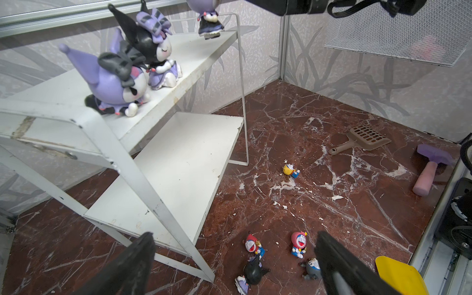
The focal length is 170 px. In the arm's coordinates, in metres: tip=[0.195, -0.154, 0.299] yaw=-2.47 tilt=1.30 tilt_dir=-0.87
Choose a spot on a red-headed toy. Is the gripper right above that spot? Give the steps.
Red-headed toy: pixel (251, 245)
Going straight down, the gripper lands: below the picture
Error right in the picture ≈ 0.008 m
Error up in the picture ≈ 0.088 m
Picture right, in the arm's axes = (cos(yaw), sin(yaw)) = (cos(-2.47), sin(-2.47)) = (-0.783, -0.622)
Picture up, in the arm's axes = (-sin(yaw), cos(yaw)) = (0.622, -0.783)
Move = error right × picture right + error up × picture up = 0.008 × (-0.783, -0.622) + 0.088 × (0.622, -0.783) = (0.048, -0.074) m
Target = tip + move = (0.195, -0.154) + (0.048, -0.074) = (0.243, -0.228) m
Distance to move = √(0.048² + (-0.074)²) = 0.088 m
Lined up (within 0.02 m)? 0.088 ≥ 0.02, so no
